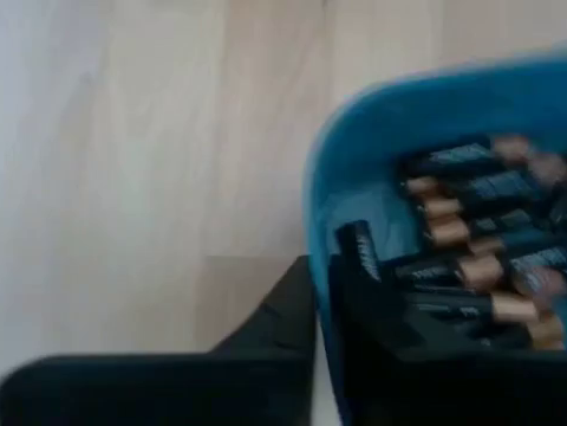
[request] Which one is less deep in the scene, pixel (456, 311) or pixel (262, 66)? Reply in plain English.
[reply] Pixel (456, 311) is nearer.
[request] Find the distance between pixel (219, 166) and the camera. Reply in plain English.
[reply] I'd estimate 14.6 centimetres.
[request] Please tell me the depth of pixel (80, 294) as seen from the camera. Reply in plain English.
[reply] I'd say 13.3 centimetres.
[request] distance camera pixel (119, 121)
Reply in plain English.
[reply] About 14.6 centimetres.
